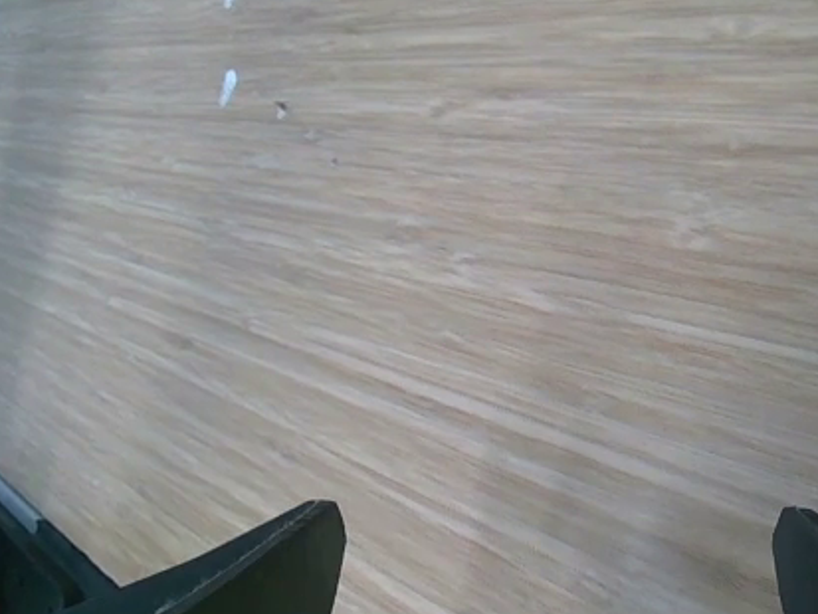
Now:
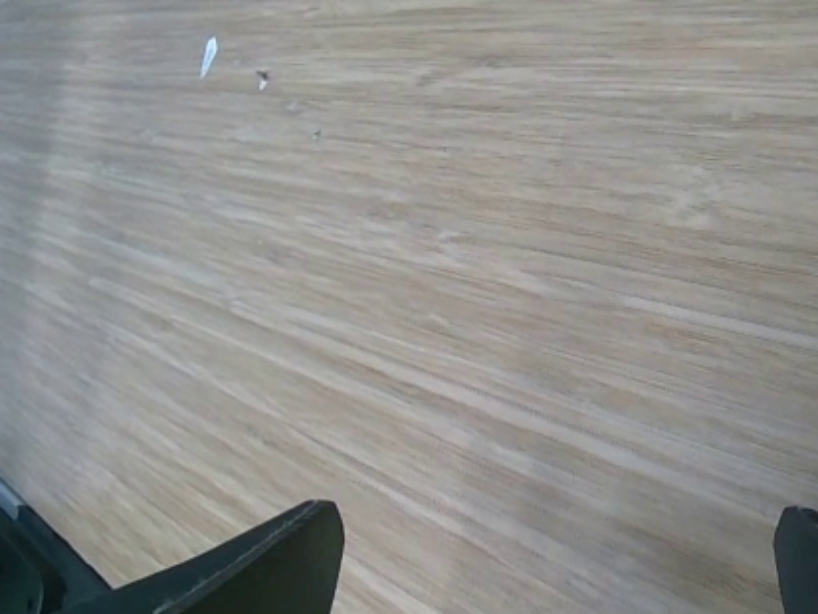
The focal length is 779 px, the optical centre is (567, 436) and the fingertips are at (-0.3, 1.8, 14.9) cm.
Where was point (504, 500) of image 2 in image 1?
[516, 506]
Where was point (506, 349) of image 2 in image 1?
[517, 364]
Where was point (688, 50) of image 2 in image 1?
[687, 85]
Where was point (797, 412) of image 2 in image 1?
[793, 421]
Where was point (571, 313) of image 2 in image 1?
[579, 330]
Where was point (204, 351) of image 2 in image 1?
[225, 369]
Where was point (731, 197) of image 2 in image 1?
[730, 221]
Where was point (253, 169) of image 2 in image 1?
[272, 194]
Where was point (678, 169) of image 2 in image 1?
[679, 195]
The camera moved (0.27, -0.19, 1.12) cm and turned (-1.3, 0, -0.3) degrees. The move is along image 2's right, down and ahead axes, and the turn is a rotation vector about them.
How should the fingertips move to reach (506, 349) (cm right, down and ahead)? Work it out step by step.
Match in image 1: (517, 364)
Lens distortion: small, but the shift is too small to rely on once the turn is undone
Depth by eye ≈ 20.4 cm
Right of the camera = (x - centre x) * depth / focal length = (506 - 567) * 20.4 / 779 = -1.6 cm
Down from the camera = (y - centre y) * depth / focal length = (349 - 436) * 20.4 / 779 = -2.3 cm
Offset = (right, down, depth) - fingertips = (-1.6, -2.3, 20.4) - (-0.3, 1.8, 14.9) = (-1.3, -4.1, 5.5) cm
Between the fingers? no
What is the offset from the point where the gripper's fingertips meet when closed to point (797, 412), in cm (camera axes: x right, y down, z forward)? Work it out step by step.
Match in image 1: (793, 421)
Lens distortion: small
Without the rotation = (793, 421) rotated by (1.3, 0, 0.3) degrees = (793, 404)
Disparity in y = 404 - 412 = -8 px, too small to triangulate
Depth by eye ≈ 15.6 cm
Right of the camera = (x - centre x) * depth / focal length = (797 - 567) * 15.6 / 779 = 4.6 cm
Down from the camera = (y - centre y) * depth / focal length = (412 - 436) * 15.6 / 779 = -0.5 cm
Offset = (right, down, depth) - fingertips = (4.6, -0.5, 15.6) - (-0.3, 1.8, 14.9) = (4.9, -2.3, 0.7) cm
Between the fingers? no
